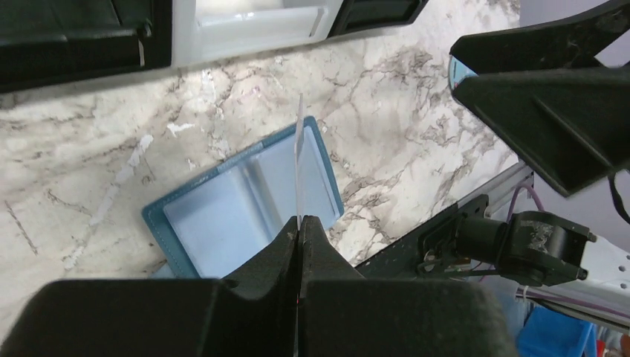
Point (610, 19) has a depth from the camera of 0.20 m.
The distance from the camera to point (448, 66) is 0.43 m.
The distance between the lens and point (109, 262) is 0.20 m.
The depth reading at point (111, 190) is 0.19 m.
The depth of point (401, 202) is 0.39 m.
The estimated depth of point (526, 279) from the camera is 0.38 m.
